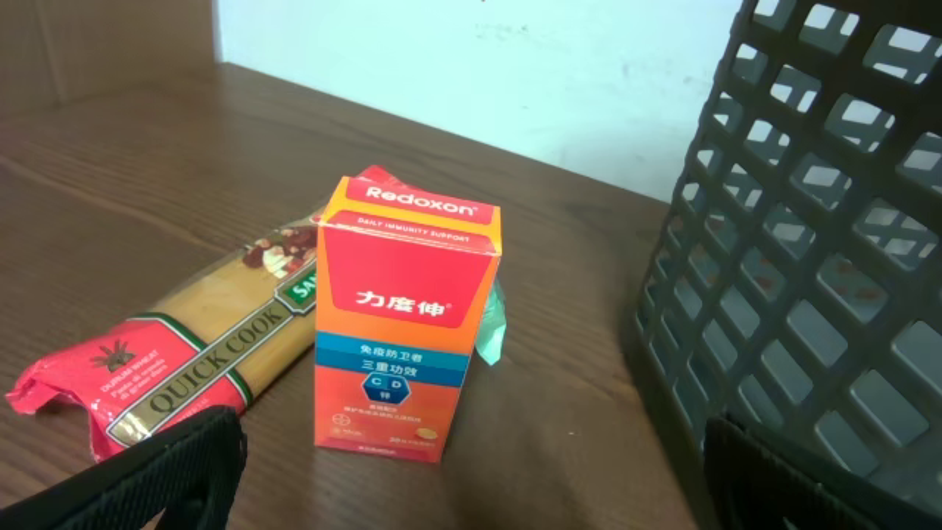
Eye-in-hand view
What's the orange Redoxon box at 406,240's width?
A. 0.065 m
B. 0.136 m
A. 0.065 m
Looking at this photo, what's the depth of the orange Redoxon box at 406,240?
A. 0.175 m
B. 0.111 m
A. 0.175 m
